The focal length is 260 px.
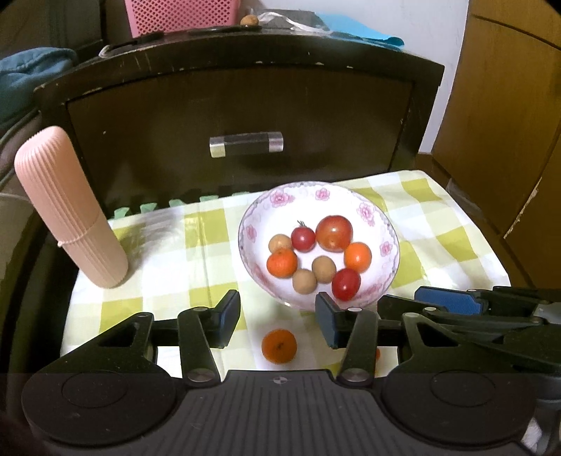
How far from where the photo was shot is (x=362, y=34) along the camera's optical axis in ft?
1.149

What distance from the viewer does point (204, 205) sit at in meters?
0.356

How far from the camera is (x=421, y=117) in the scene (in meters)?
0.324

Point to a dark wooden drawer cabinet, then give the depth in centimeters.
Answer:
(245, 116), 29.3 centimeters

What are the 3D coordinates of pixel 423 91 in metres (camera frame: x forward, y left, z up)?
(0.290, -0.204, 0.209)

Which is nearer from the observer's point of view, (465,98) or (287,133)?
(287,133)

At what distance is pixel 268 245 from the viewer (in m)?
0.296

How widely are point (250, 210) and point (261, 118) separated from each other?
4.56 inches

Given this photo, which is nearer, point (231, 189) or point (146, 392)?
point (146, 392)

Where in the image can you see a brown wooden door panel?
(497,122)

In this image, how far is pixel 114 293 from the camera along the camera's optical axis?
0.862ft

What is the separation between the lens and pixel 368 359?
0.068 meters

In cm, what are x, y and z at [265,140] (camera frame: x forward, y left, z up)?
(30.6, 1.7, 11.9)

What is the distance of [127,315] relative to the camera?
9.74 inches

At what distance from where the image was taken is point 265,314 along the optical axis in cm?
26.5

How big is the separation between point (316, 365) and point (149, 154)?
1.039ft

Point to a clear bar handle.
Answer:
[246, 143]

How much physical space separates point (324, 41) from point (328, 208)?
0.708ft

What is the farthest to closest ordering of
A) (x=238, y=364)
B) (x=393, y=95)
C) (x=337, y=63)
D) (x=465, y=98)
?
1. (x=465, y=98)
2. (x=393, y=95)
3. (x=337, y=63)
4. (x=238, y=364)

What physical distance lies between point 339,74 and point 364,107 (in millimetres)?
63
